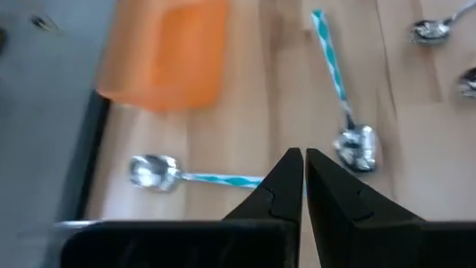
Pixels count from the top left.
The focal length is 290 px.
(1) With 12 o'clock as straight ahead, which is closer to the direction of the spoon at pixel <429, 30> for a viewer in front of the camera looking back at it: 9 o'clock or 3 o'clock?
Solution: 9 o'clock
(2) If a curtain were drawn across the photo starting from the left edge, would the spoon at pixel <429, 30> be hidden before the centre is?
Solution: no
